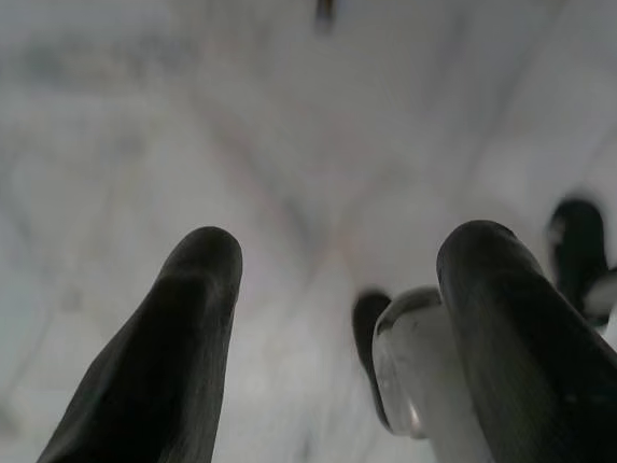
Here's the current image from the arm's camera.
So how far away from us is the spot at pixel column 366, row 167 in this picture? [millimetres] 591
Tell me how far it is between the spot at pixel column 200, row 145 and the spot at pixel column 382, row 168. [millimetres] 252
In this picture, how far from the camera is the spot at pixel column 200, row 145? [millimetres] 605
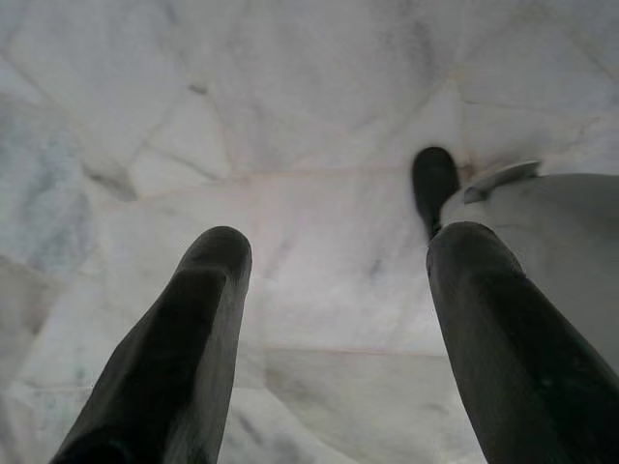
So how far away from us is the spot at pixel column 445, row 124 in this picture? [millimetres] 577
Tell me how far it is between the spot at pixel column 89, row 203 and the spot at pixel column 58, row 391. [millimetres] 432
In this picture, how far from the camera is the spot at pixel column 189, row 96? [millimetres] 634
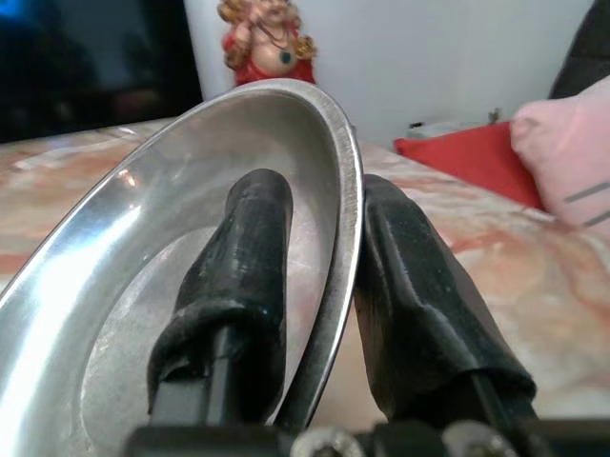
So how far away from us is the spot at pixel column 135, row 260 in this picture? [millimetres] 194
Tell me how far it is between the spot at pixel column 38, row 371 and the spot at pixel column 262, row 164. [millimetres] 133
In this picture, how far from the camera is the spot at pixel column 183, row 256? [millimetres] 183
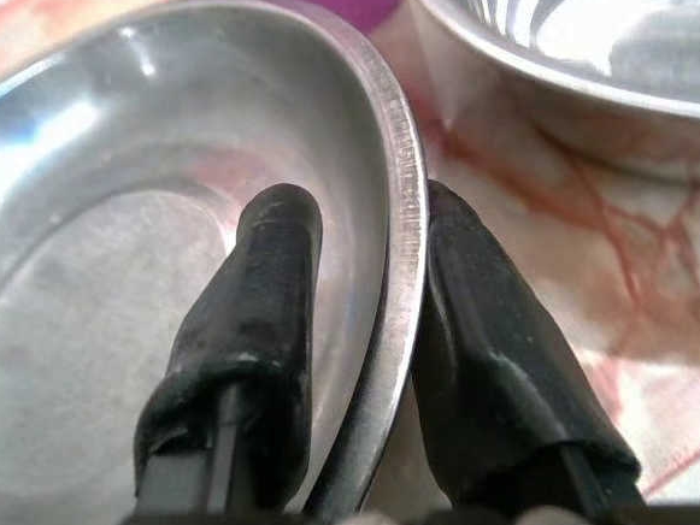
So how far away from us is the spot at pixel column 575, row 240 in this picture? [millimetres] 111
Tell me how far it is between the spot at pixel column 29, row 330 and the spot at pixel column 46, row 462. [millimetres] 44
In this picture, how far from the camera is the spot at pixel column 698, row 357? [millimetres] 94
